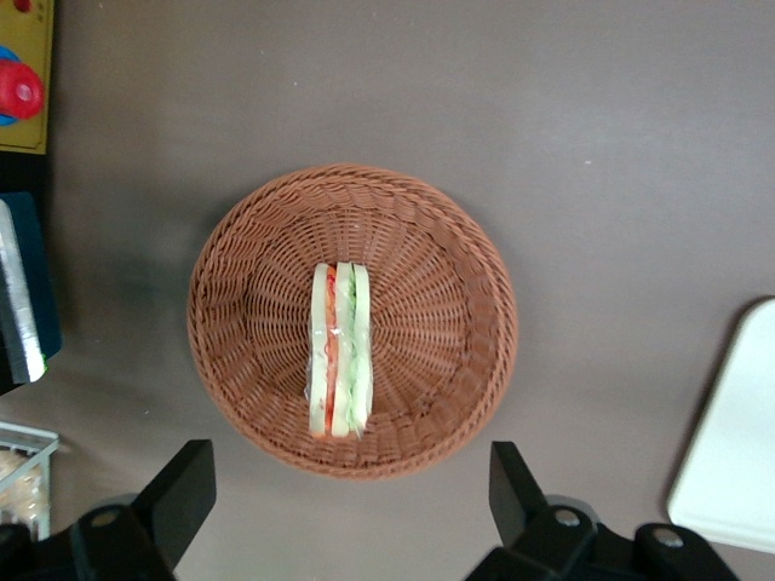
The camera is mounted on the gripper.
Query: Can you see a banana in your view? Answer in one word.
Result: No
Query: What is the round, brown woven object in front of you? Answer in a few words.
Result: A wicker basket.
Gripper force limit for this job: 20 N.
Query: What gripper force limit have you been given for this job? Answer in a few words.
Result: 20 N
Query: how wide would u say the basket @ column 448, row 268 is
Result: I'd put it at 291 mm.
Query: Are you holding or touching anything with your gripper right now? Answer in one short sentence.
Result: No, my gripper isn't holding or touching anything.
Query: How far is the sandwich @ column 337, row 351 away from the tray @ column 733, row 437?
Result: ~402 mm
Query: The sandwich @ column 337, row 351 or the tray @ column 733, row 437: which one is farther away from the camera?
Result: The tray is deeper.
